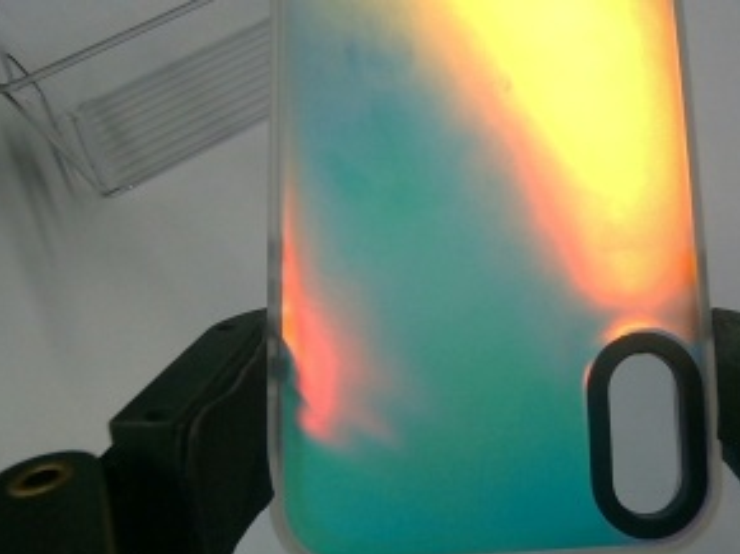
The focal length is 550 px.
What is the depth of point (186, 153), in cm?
31.1
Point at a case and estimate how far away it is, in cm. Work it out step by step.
Location: (474, 252)
Edges: (273, 283), (705, 283)
Apparent size = 705 - 273 = 432 px
Actual size ≈ 6.3 cm
Distance from the camera = focal length · actual size / apparent size = 550 · 6.3 / 432 = 8.0 cm
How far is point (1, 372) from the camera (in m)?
0.25
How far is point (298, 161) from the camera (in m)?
0.08
